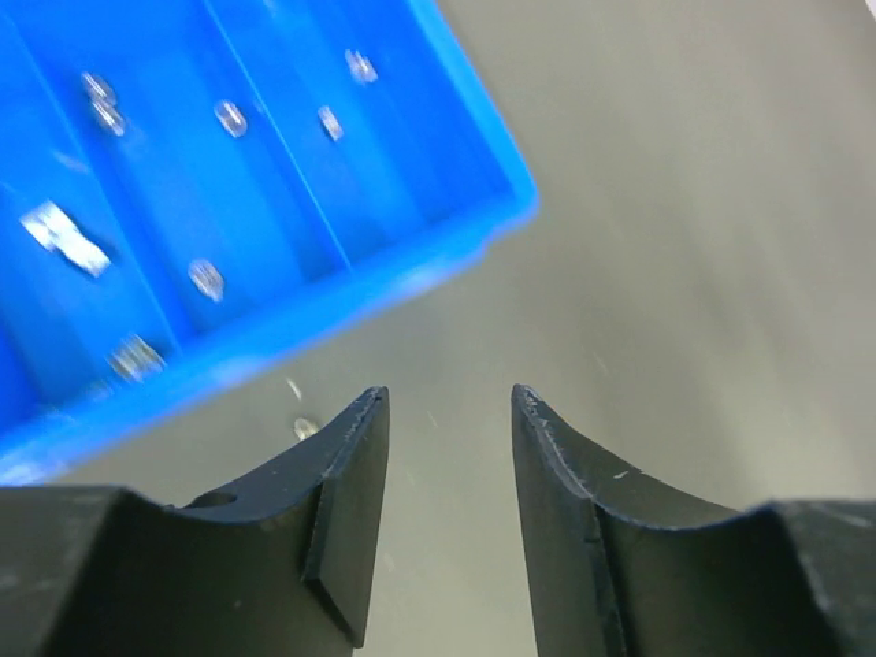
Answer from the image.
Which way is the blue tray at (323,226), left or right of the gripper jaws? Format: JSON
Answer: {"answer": "left"}
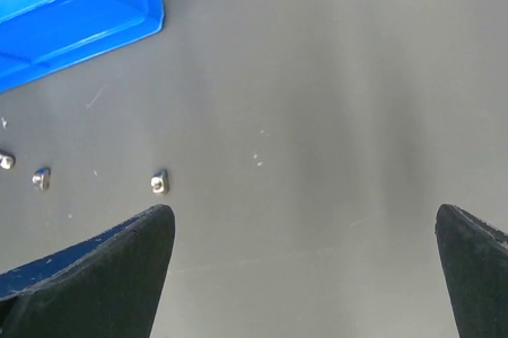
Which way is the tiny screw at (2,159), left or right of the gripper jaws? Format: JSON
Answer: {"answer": "left"}
